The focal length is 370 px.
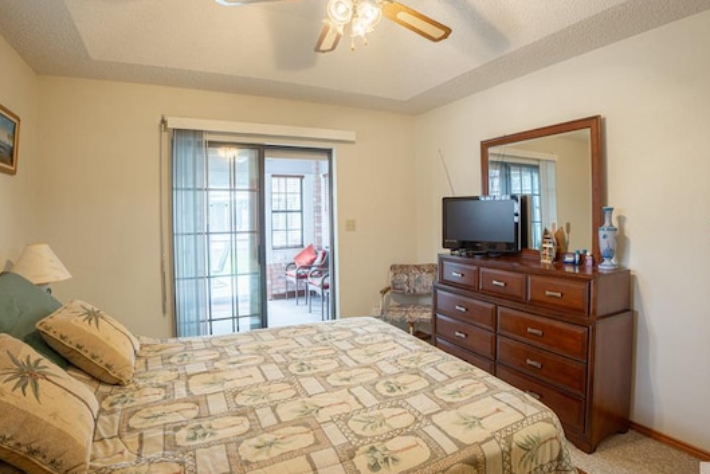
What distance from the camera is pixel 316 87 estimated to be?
3.28 m

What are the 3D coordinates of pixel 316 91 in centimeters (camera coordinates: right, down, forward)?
(-35, -135, 338)

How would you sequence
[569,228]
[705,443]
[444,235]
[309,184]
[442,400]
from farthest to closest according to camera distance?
1. [309,184]
2. [444,235]
3. [569,228]
4. [705,443]
5. [442,400]

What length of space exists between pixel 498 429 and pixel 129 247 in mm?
3113

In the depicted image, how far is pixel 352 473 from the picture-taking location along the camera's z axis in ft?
3.46

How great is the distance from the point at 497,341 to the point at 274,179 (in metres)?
4.23

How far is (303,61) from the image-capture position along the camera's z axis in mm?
2963

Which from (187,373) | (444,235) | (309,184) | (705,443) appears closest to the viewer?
(187,373)

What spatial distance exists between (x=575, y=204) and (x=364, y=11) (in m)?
2.01

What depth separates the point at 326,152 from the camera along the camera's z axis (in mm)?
3921

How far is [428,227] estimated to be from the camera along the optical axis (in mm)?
4145

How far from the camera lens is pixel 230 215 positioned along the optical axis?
3556mm

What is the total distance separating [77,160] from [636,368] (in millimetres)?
4344

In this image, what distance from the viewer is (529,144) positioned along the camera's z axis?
291 centimetres

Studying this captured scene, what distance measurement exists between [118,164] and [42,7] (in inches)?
49.4

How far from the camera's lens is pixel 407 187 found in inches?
166

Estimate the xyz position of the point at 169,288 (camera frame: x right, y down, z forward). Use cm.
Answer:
(-161, 44, 331)

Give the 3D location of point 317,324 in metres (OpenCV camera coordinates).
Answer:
(-0.25, 0.58, 2.50)

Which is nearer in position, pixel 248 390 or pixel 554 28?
pixel 248 390

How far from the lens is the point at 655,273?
221 cm

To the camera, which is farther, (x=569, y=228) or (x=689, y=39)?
(x=569, y=228)

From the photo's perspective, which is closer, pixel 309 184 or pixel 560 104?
pixel 560 104

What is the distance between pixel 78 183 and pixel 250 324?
6.18 feet
